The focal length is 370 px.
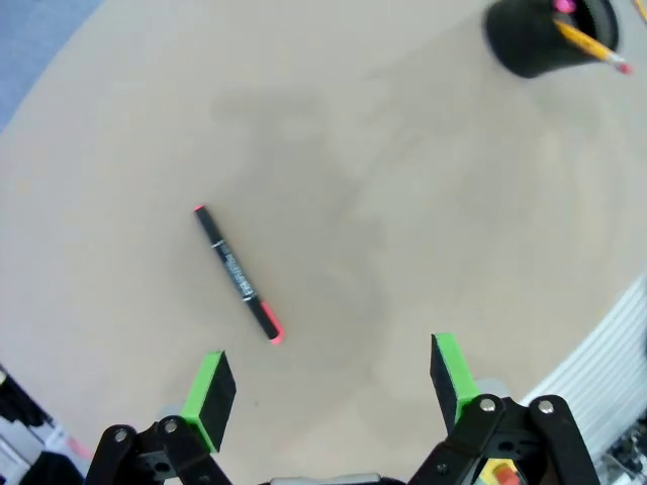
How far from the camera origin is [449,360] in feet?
0.392

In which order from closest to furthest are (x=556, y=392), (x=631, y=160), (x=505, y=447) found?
1. (x=505, y=447)
2. (x=631, y=160)
3. (x=556, y=392)

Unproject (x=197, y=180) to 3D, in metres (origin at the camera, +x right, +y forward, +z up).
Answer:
(-0.106, 0.285, 0.058)

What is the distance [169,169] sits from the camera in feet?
0.920

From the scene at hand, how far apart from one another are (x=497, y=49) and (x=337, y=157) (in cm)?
17.8

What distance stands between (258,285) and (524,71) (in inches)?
12.13

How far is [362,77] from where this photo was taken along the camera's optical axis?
0.906 feet

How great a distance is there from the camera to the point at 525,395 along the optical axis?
0.376 m

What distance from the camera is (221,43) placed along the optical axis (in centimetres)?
25.9

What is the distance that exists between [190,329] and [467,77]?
0.338 m

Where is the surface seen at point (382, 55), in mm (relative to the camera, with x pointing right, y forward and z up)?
(46, 273, 162)

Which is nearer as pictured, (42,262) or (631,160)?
(42,262)

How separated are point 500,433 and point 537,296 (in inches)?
12.03

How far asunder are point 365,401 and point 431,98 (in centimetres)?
29.5

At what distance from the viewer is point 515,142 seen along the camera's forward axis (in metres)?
0.300

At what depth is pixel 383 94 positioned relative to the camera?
11.07 inches

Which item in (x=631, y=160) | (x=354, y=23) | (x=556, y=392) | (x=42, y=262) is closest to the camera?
(x=354, y=23)

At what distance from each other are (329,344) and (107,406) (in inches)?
10.27

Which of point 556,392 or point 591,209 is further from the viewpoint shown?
point 556,392

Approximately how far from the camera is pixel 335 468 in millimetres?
374

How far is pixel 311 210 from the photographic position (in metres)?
0.300

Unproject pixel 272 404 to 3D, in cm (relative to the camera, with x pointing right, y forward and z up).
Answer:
(-5.5, 34.3, -15.4)

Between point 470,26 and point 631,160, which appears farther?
point 631,160
